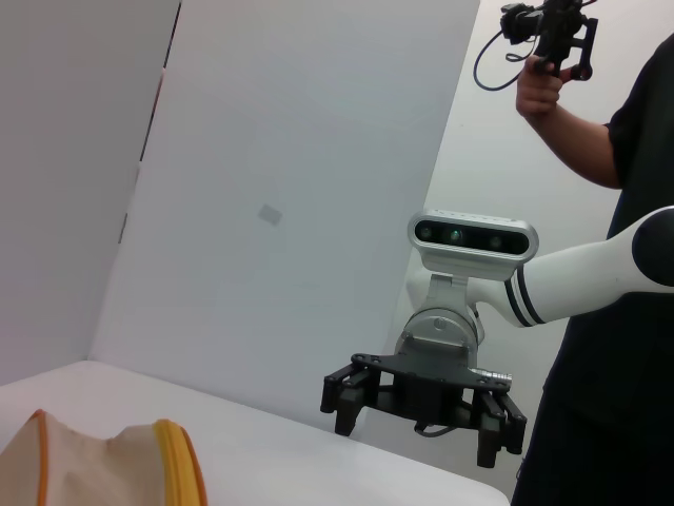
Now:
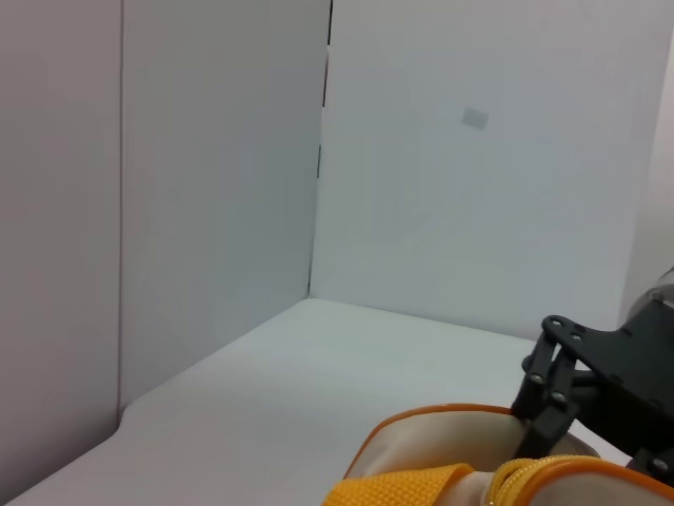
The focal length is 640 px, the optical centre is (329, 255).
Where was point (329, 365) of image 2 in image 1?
[86, 422]
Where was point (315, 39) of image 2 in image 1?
[137, 118]
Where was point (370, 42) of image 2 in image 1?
[189, 132]
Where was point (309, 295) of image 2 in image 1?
[89, 357]
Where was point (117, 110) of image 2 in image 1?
out of view
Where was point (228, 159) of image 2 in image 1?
[19, 207]
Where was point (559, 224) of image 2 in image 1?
[329, 318]
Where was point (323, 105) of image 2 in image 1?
[136, 178]
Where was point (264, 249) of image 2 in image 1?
[45, 302]
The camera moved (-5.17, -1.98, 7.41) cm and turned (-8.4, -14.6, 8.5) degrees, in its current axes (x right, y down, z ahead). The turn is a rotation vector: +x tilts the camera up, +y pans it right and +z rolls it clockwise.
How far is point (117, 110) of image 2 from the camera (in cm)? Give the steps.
Same point in image 1: out of view, so can't triangulate
Depth: about 47.7 cm
